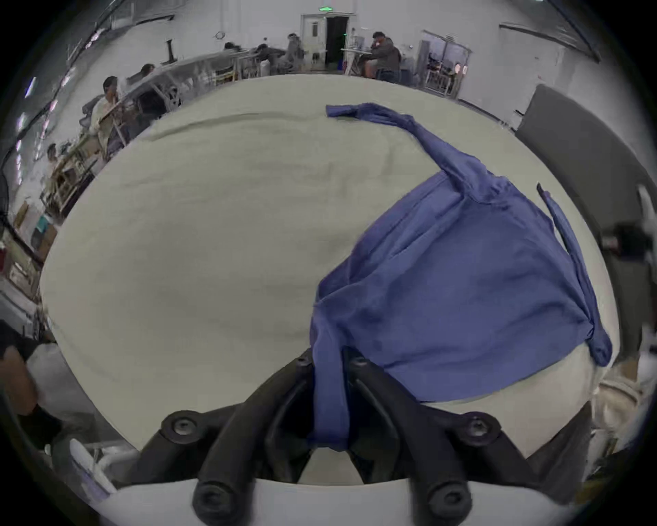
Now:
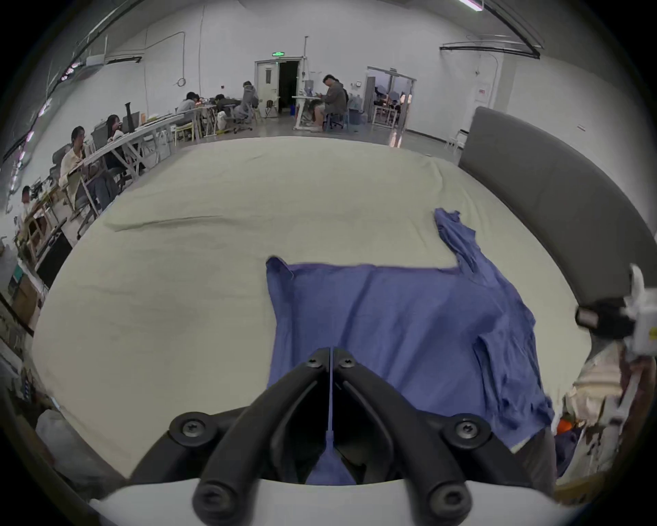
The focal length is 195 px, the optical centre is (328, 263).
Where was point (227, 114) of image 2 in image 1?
[270, 62]
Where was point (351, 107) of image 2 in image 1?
[404, 67]
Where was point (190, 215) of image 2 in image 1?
[239, 115]
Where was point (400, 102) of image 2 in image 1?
[455, 71]
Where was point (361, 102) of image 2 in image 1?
[414, 63]
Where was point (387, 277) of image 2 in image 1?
[468, 184]
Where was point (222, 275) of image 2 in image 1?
[277, 150]
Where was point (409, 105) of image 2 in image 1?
[463, 76]
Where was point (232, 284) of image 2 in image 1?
[289, 157]
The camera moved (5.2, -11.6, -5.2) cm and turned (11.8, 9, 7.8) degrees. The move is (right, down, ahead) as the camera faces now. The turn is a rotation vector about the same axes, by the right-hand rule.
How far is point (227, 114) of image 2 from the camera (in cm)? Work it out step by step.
Same point in image 1: (270, 62)
Lens distortion: too large to triangulate
Depth: about 297.4 cm
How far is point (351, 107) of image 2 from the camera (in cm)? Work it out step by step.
Same point in image 1: (404, 67)
Lens distortion: too large to triangulate
Depth: about 457.3 cm
